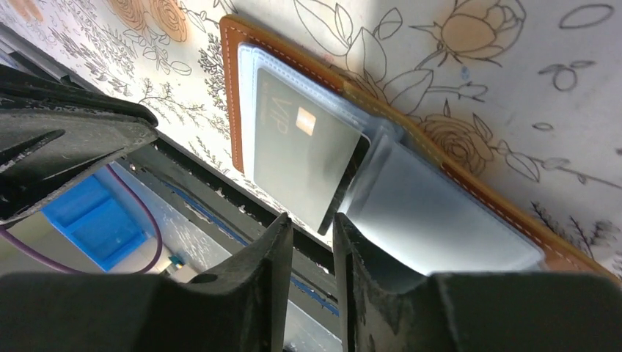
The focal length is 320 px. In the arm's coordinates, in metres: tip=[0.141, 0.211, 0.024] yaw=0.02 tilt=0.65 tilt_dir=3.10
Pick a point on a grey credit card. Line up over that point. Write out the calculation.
Grey credit card: at (312, 149)
Spot straight below the gripper: (326, 202)
Offset right in the image ~ -0.008 m
Offset up in the image ~ 0.030 m
Image right, in the arm's axes = (cos(yaw), sin(yaw)) = (cos(0.02), sin(0.02)) = (1.000, 0.020)
Image up, in the arm's axes = (-sin(yaw), cos(yaw)) = (-0.020, 1.000)
Move = offset right * image right + offset up * image up = -0.008 * (1.000, 0.020) + 0.030 * (-0.020, 1.000) = (-0.009, 0.030) m
New position = tip + move = (0.141, 0.211) + (-0.009, 0.030) = (0.132, 0.241) m
Distance to move = sqrt((-0.009)**2 + 0.030**2) = 0.031 m
Lined up before moving (within 0.02 m)? 0.031 >= 0.02, so no
